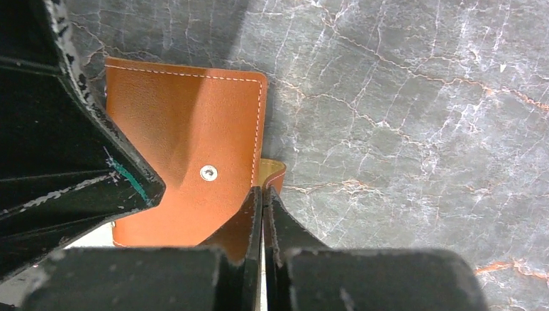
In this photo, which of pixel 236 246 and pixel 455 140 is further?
pixel 455 140

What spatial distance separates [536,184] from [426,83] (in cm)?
10.8

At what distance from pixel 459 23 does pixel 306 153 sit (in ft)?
0.340

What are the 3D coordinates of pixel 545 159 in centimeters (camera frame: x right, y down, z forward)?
(16.9, 0.2, 19.5)

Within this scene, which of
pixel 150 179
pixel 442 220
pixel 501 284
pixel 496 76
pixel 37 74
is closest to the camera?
pixel 37 74

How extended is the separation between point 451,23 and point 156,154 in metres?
0.165

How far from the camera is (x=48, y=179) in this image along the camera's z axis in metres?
0.088

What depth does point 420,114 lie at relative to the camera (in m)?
0.176

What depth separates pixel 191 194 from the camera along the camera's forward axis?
0.160 metres

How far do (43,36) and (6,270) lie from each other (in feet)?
0.215

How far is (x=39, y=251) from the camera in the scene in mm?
92

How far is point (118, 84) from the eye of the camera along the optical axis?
140 mm

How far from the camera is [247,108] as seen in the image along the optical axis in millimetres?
145

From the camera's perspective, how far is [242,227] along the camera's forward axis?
0.093 meters

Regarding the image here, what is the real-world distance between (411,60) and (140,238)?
6.95 inches

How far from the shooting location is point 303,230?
9.1 cm

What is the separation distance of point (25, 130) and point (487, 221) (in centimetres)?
25.0

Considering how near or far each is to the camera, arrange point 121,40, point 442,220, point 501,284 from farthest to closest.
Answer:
point 501,284 → point 442,220 → point 121,40

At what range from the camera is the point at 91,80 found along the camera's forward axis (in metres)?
0.153

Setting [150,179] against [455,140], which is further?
[455,140]

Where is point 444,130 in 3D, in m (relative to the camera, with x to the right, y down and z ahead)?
(0.099, -0.015, 0.181)

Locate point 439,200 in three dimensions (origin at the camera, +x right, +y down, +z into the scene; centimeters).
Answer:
(10.6, 2.9, 19.8)
